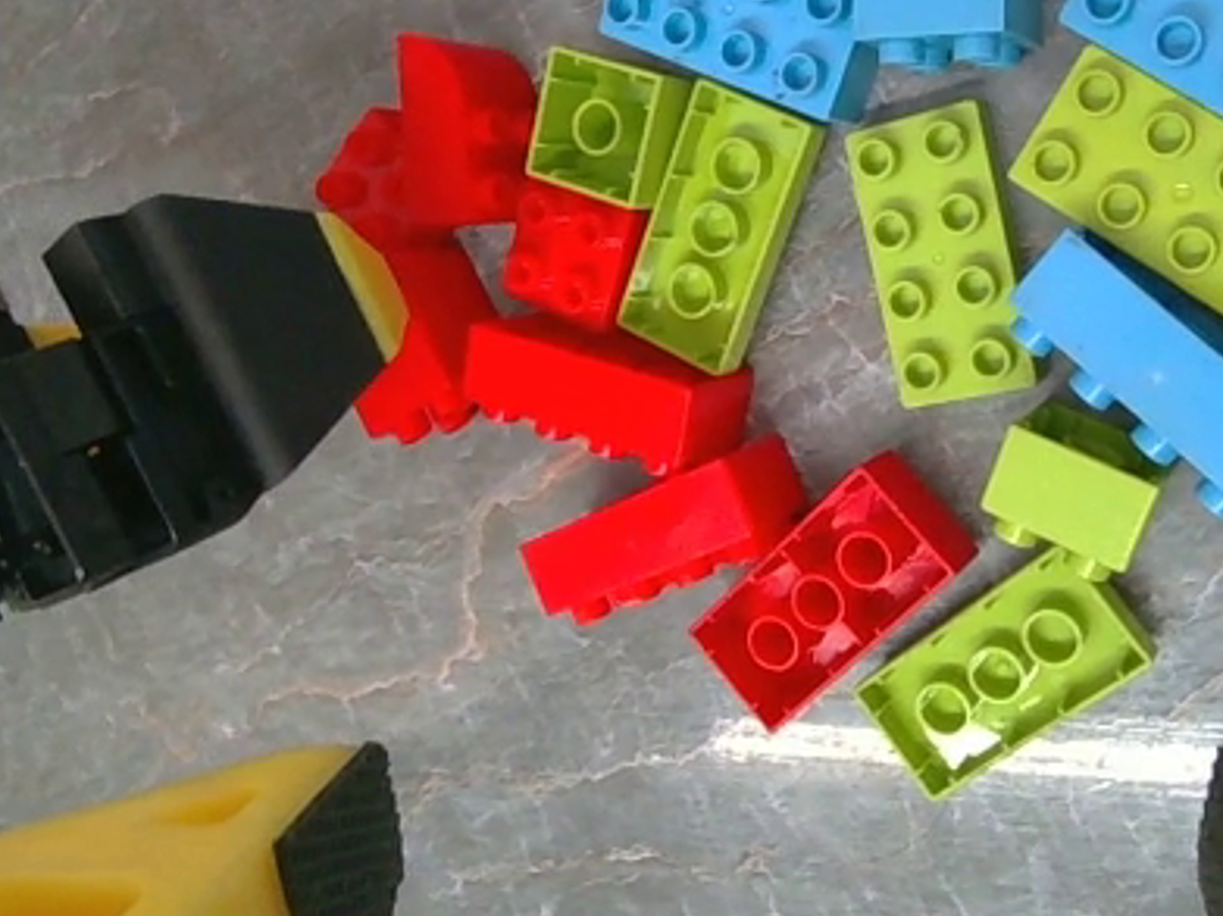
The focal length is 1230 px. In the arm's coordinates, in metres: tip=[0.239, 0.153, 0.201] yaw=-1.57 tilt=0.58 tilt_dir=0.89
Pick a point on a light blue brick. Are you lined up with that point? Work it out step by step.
Light blue brick: at (1149, 351)
Where the gripper would land: (1165, 448)
Offset right in the picture ≈ -0.003 m
Offset up in the picture ≈ 0.018 m
Picture right, in the arm's axes = (cos(yaw), sin(yaw)) = (cos(-1.57), sin(-1.57)) = (0.001, -1.000)
Picture up, in the arm's axes = (-sin(yaw), cos(yaw)) = (1.000, 0.001)
Move = offset right * picture right + offset up * picture up = -0.003 * (0.001, -1.000) + 0.018 * (1.000, 0.001) = (0.018, 0.003) m
New position = tip + move = (0.239, 0.153) + (0.018, 0.003) = (0.257, 0.156) m
Distance to move = sqrt(0.018^2 + 0.003^2) = 0.018 m
Lined up (within 0.02 m)? 0.018 < 0.02, so yes
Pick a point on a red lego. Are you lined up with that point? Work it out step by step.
Red lego: at (720, 514)
Where the gripper would land: (1165, 448)
Offset right in the picture ≈ -0.096 m
Offset up in the picture ≈ -0.023 m
Picture right, in the arm's axes = (cos(yaw), sin(yaw)) = (cos(-1.57), sin(-1.57)) = (0.001, -1.000)
Picture up, in the arm's axes = (-sin(yaw), cos(yaw)) = (1.000, 0.001)
Move = offset right * picture right + offset up * picture up = -0.096 * (0.001, -1.000) + (-0.023) * (1.000, 0.001) = (-0.023, 0.096) m
New position = tip + move = (0.239, 0.153) + (-0.023, 0.096) = (0.216, 0.249) m
Distance to move = sqrt((-0.023)^2 + 0.096^2) = 0.099 m
Lined up (within 0.02 m)? 0.099 >= 0.02, so no
